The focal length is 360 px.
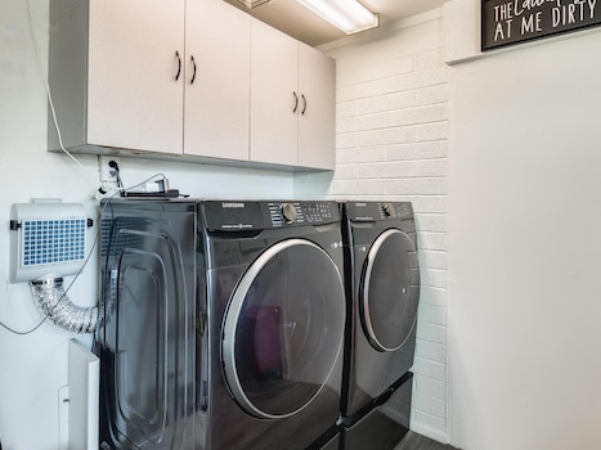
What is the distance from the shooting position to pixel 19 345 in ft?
5.41

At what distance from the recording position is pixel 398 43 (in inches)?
88.5

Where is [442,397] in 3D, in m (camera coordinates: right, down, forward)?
(0.85, 1.02, 2.14)

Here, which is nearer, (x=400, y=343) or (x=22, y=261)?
(x=22, y=261)

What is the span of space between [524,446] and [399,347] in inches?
31.6

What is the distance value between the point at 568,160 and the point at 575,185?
13cm

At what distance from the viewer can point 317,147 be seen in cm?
243

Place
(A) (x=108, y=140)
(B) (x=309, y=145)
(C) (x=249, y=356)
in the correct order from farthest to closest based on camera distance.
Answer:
(B) (x=309, y=145), (A) (x=108, y=140), (C) (x=249, y=356)

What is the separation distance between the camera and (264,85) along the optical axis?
80.3 inches

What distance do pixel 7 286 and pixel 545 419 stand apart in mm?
2579

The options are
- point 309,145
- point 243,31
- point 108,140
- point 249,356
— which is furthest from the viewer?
point 309,145

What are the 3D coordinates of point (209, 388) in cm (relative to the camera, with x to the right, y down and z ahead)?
(-27, 49, 113)

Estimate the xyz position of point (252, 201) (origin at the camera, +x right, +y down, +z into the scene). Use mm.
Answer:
(-160, -85, 1267)

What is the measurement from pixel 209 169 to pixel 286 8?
106cm

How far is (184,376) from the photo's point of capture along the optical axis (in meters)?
1.20

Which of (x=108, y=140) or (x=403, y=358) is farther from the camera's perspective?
(x=403, y=358)

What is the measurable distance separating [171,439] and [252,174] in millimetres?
1649

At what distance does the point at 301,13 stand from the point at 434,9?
0.79m

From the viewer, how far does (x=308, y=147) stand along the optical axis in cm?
236

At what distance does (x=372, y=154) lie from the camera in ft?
7.86

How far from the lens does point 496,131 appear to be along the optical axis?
1897mm

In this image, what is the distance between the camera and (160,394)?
1.33 meters
